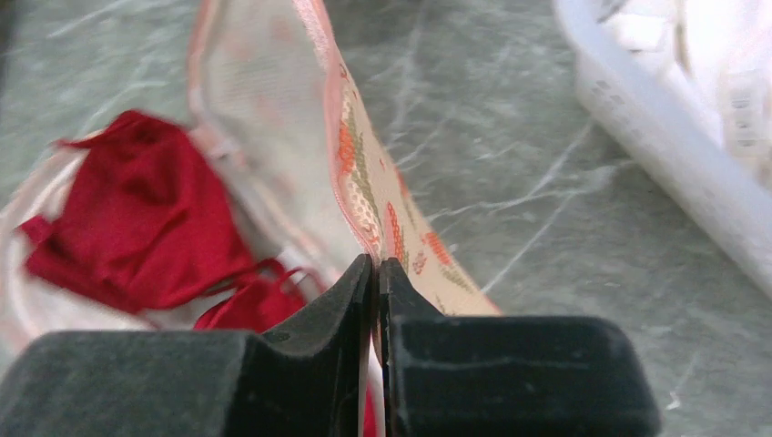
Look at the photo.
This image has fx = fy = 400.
Query: If the white basket seen at (652, 105) were shoved to the right across the picture, would it head toward the middle or the edge?
Result: the edge
Query: Suppose you stand behind the camera facing the same way. Which shoulder, left or right, is the white basket seen at (652, 105) closer to?
Result: right
